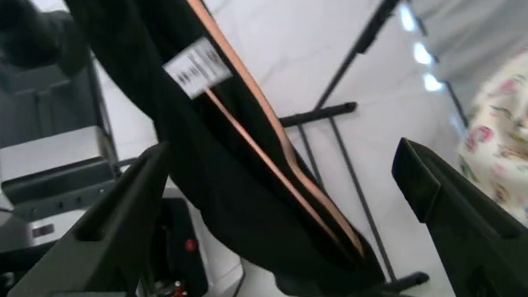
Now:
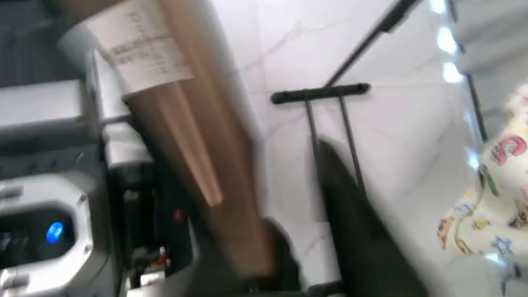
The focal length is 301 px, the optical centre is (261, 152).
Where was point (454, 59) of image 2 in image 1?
[431, 70]
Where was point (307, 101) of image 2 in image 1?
[299, 125]
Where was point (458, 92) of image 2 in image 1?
[440, 99]
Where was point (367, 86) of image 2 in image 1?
[354, 105]
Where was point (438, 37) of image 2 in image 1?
[414, 52]
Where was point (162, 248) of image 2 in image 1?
[177, 282]
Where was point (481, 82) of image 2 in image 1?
[459, 88]
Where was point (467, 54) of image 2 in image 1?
[441, 64]
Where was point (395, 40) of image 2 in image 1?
[372, 60]
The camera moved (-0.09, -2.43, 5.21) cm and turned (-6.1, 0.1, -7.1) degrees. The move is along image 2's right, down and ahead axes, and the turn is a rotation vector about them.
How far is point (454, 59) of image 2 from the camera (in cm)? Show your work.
In image 1: (431, 70)
Lens distortion: small
Without the rotation = (431, 70) rotated by (6.1, -0.1, 7.1) degrees = (447, 57)
Shift in x = 447 - 454 = -7 px, too small to triangulate
Depth ≈ 134.6 cm
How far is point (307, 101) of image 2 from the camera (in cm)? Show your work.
In image 1: (299, 125)
Lens distortion: small
Without the rotation = (299, 125) rotated by (6.1, -0.1, 7.1) degrees = (304, 97)
Shift in y = 97 - 101 = -4 px, too small to triangulate
Depth ≈ 120.9 cm
